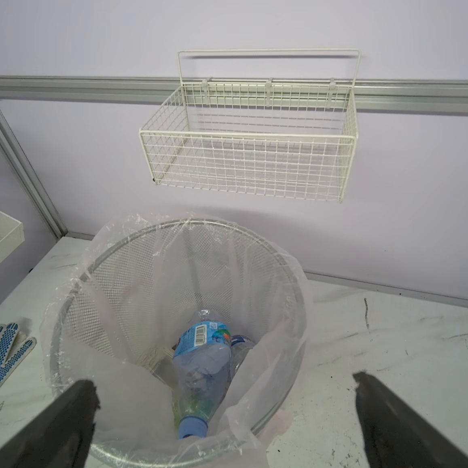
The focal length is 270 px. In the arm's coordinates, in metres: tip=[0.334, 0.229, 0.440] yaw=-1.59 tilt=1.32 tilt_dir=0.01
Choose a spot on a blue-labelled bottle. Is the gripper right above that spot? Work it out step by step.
Blue-labelled bottle: at (201, 357)
Spot straight below the gripper: below the image
Offset right in the image ≈ -0.055 m
Offset up in the image ≈ 0.148 m
Image right, in the arm's axes = (cos(yaw), sin(yaw)) = (cos(-1.59), sin(-1.59)) = (-0.019, -1.000)
Image up, in the arm's axes = (-sin(yaw), cos(yaw)) = (1.000, -0.019)
Move = offset right × image right + offset up × image up = -0.055 × (-0.019, -1.000) + 0.148 × (1.000, -0.019) = (0.149, 0.052) m
Target = tip + move = (0.334, 0.229) + (0.149, 0.052) = (0.483, 0.281) m
Length of the move = √(0.149² + 0.052²) = 0.158 m
Lined up (within 0.02 m)? 0.158 ≥ 0.02, so no
